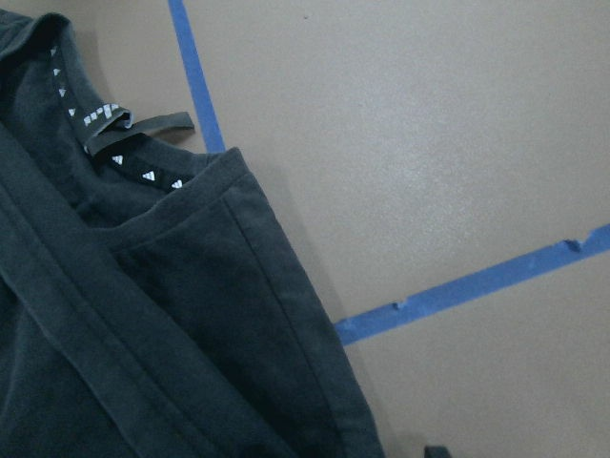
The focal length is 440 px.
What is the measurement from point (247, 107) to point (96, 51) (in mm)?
122

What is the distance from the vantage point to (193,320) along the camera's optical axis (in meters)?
0.181

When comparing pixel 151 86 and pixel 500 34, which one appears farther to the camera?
pixel 151 86

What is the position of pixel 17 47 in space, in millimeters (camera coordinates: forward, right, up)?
(279, -184, 115)

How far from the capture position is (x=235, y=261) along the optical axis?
0.184 metres

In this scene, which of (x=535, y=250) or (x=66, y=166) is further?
(x=66, y=166)

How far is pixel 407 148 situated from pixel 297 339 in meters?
0.106

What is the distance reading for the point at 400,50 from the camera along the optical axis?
24.2cm

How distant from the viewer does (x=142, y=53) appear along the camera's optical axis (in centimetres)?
27.5

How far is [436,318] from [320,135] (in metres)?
0.106

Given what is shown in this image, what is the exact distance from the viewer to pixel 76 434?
17.0 centimetres

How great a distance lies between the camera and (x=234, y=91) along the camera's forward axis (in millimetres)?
248

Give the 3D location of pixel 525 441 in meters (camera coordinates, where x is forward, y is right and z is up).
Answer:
(0.150, 0.075, -0.073)

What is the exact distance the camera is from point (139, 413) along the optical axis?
16.4cm

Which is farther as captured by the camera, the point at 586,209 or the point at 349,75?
the point at 349,75

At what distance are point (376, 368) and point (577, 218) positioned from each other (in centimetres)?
10.5

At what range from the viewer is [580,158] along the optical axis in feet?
0.641

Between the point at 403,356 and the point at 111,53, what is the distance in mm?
253

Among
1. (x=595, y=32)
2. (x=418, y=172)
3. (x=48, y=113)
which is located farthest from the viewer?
(x=48, y=113)

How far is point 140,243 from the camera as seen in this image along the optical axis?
7.79 inches

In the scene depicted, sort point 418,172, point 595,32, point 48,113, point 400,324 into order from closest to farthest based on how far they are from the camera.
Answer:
point 400,324 < point 418,172 < point 595,32 < point 48,113

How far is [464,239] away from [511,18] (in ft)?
0.453

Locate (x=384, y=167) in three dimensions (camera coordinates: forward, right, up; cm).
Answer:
(20.9, 3.7, 2.8)
